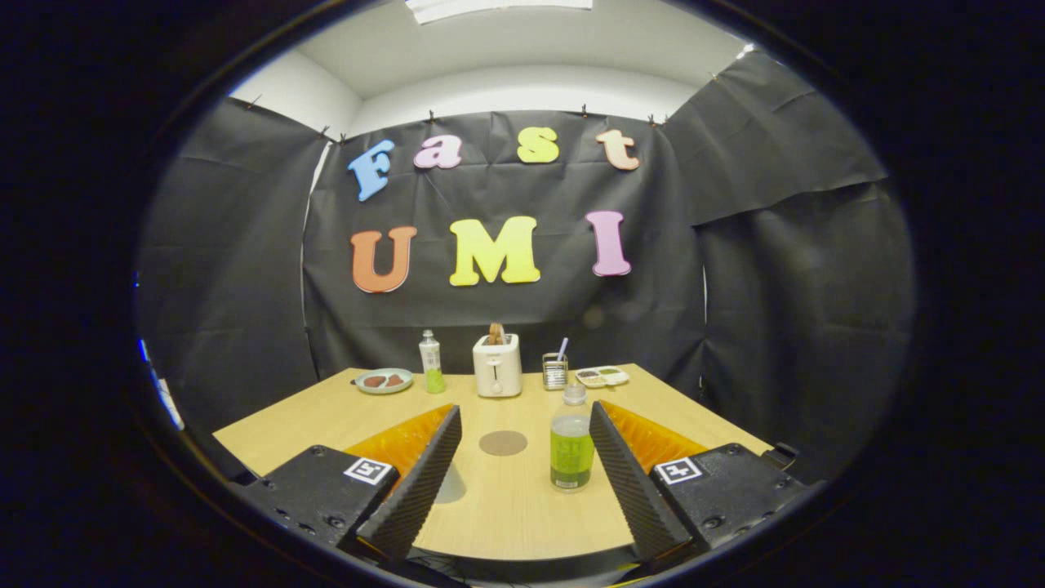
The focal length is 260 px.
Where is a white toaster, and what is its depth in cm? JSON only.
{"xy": [498, 366], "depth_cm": 64.9}
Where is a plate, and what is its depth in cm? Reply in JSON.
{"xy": [384, 380], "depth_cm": 70.5}
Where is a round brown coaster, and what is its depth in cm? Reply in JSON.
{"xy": [504, 443], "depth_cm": 41.6}
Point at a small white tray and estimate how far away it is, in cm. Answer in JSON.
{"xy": [602, 376], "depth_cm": 74.3}
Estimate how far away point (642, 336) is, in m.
0.985
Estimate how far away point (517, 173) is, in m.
1.000
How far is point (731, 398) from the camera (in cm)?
77.5
